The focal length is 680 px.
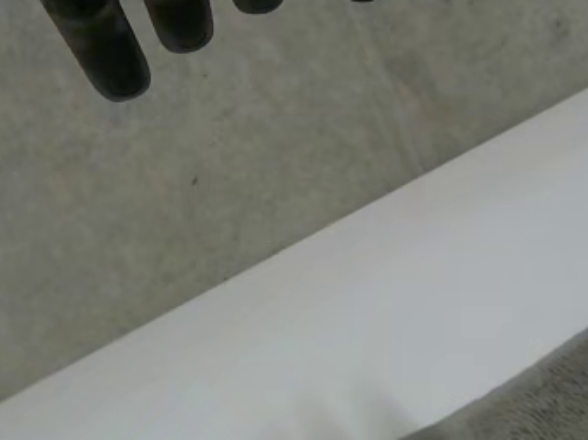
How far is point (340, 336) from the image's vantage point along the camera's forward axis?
1.406 ft

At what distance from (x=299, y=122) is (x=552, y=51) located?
293 millimetres

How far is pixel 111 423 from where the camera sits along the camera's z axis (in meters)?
0.480

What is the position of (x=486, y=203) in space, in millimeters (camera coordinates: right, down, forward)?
(154, -13, 530)

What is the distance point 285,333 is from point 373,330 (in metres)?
0.085

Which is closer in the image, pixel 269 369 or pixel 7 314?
pixel 269 369

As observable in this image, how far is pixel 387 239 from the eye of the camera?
0.566 metres

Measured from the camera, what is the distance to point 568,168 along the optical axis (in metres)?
0.516

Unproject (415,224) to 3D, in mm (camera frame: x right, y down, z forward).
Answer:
(102, 4, 565)

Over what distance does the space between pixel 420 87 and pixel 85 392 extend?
42.5 cm

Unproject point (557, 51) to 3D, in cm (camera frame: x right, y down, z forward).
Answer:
(28.8, -18.6, 72.4)

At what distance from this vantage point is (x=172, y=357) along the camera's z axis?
1.793ft

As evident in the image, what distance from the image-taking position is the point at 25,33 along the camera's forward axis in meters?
0.617

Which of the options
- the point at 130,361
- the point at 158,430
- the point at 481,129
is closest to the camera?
the point at 158,430

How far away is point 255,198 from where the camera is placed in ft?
2.228

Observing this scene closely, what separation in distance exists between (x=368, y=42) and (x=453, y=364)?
42.6 centimetres

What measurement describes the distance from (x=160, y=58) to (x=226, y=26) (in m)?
0.066

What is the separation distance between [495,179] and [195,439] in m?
0.336

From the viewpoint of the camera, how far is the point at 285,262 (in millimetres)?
644

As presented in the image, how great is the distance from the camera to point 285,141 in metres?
0.676

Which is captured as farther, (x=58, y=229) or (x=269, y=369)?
(x=58, y=229)

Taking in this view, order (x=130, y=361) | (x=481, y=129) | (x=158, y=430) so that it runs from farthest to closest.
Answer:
(x=481, y=129) → (x=130, y=361) → (x=158, y=430)
